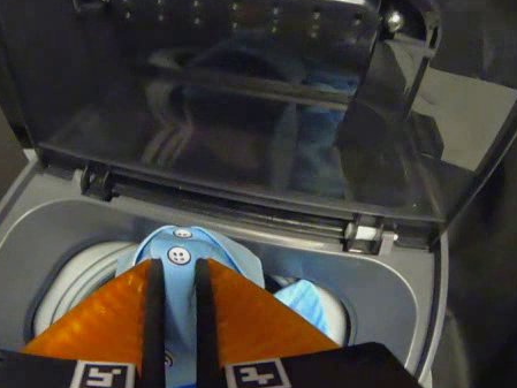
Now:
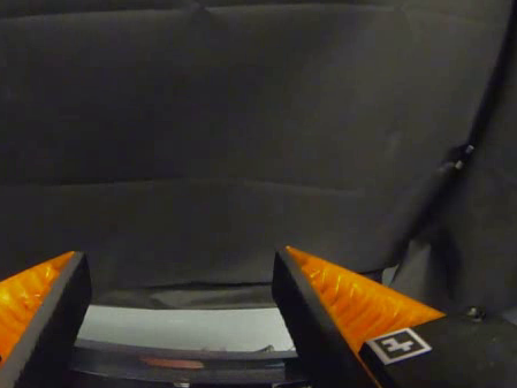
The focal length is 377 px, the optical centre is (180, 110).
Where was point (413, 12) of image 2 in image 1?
out of view
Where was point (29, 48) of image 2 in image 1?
out of view
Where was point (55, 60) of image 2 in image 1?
out of view
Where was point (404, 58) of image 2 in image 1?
out of view
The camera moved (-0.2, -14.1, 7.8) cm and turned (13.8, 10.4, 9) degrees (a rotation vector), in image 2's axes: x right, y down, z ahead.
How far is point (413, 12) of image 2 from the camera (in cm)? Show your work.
In image 1: out of view, so can't triangulate
Depth ≈ 44.5 cm
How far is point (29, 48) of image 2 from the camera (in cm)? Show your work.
In image 1: out of view, so can't triangulate
Depth ≈ 49.2 cm
